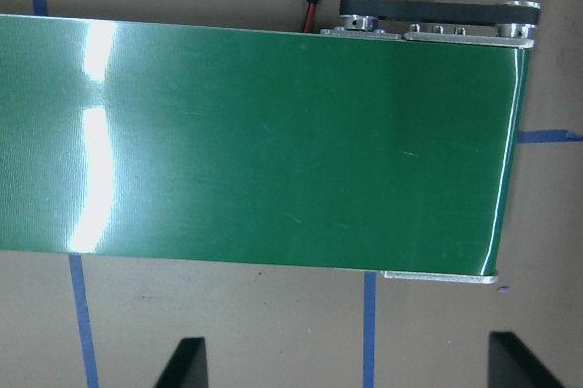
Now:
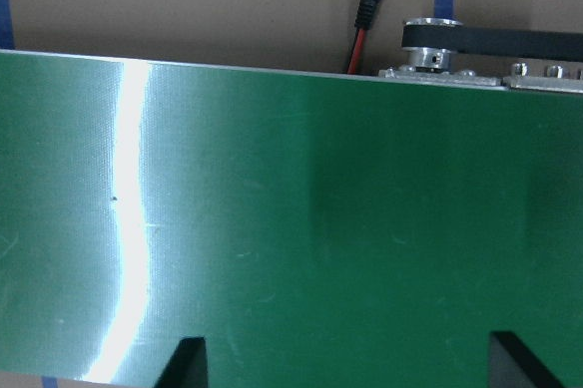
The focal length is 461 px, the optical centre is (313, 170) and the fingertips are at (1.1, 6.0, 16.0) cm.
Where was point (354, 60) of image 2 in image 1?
[308, 25]
